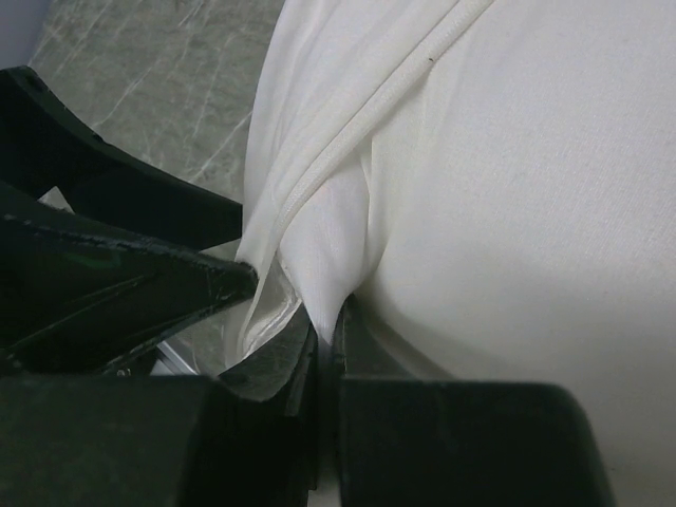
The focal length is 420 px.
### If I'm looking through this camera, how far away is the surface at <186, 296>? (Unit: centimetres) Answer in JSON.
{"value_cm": 15.5}

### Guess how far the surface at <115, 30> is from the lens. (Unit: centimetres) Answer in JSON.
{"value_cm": 43.5}

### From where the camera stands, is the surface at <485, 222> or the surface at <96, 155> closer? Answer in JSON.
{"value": "surface at <485, 222>"}

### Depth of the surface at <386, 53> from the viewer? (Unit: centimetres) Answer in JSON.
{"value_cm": 12.9}

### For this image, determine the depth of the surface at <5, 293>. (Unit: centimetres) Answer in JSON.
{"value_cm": 13.3}

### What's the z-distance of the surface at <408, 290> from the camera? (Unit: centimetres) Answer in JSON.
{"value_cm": 14.0}

